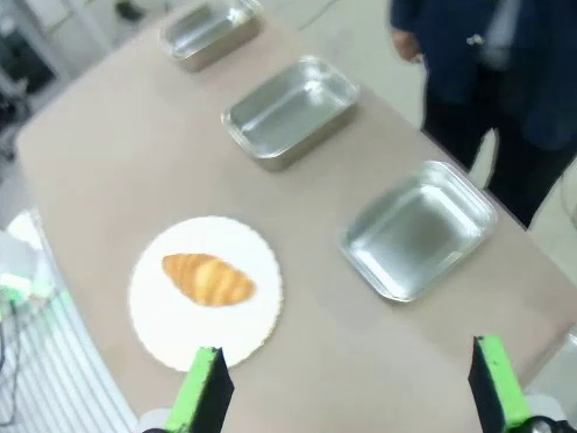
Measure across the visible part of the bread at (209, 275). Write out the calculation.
Real size ≈ 6.6 cm
Opposite edges: (209, 255), (209, 305)
Size in pixels = 305 - 255 = 50 px
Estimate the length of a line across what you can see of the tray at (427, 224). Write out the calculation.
Real size ≈ 12.8 cm
Opposite edges: (387, 193), (448, 266)
Size in pixels = √((448 - 387)² + (266 - 193)²) = 95 px
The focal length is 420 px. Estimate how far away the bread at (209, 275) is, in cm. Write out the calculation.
Depth = focal length · real size / size in pixels = 420 · 6.6 / 50 = 55.4 cm
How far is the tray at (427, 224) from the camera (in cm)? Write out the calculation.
Depth = focal length · real size / size in pixels = 420 · 12.8 / 95 = 56.6 cm
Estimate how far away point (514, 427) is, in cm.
9.1
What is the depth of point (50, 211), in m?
0.643
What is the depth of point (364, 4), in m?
1.972
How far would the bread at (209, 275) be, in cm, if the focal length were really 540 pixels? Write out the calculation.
Depth = focal length · real size / size in pixels = 540 · 6.6 / 50 = 71.3 cm
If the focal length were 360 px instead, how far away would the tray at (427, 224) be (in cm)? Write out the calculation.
Depth = focal length · real size / size in pixels = 360 · 12.8 / 95 = 48.5 cm
